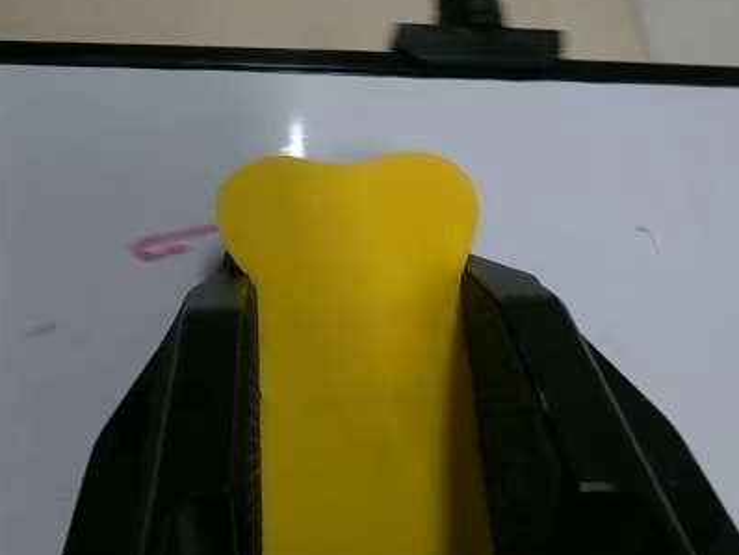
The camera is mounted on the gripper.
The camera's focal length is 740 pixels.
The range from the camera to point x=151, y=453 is 65 mm.
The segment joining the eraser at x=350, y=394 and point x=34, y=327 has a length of 44 mm.
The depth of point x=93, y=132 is 105 mm.
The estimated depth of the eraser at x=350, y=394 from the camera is 92 mm.
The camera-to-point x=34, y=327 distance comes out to 96 mm.
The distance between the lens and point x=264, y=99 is 115 mm.
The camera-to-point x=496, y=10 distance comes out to 124 mm.
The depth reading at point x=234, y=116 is 113 mm.
